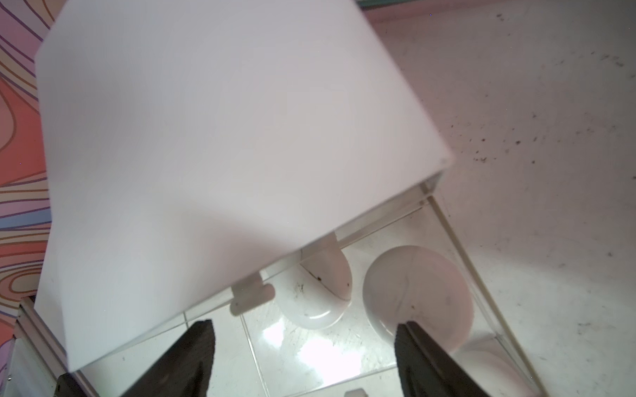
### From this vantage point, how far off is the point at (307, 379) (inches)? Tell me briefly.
Around 8.0 inches.

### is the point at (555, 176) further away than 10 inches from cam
Nope.

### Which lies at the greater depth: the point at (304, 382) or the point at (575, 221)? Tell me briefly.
the point at (304, 382)

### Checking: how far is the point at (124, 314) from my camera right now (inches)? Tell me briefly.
Roughly 3.3 inches from the viewpoint.

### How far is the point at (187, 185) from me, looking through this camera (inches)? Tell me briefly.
Roughly 2.9 inches from the viewpoint.

